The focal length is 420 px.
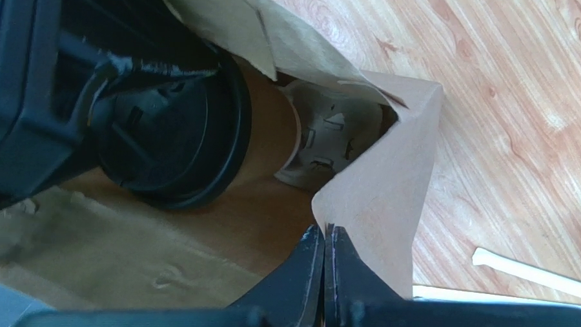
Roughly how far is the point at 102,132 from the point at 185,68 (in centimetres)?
7.0

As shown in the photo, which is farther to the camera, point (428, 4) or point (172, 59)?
point (428, 4)

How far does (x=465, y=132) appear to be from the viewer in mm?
402

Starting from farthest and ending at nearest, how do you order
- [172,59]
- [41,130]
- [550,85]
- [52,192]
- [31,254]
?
[550,85], [52,192], [31,254], [172,59], [41,130]

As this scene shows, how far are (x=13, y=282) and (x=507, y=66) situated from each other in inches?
16.17

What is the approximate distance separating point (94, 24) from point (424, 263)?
0.380 meters

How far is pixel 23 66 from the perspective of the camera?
0.086 meters

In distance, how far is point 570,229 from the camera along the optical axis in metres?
0.383

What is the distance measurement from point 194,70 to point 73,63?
0.064 m

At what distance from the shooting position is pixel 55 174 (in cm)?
18.5

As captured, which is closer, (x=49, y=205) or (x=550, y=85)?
(x=49, y=205)

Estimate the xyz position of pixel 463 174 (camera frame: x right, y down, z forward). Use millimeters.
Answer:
(174, 11, 405)

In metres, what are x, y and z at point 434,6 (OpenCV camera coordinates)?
(0.140, -0.153, 0.401)

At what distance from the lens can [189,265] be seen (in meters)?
0.190

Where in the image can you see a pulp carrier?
(334, 139)

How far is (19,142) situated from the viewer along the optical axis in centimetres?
8.3

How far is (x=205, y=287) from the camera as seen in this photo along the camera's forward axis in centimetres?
18.4

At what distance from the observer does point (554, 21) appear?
1.232 ft
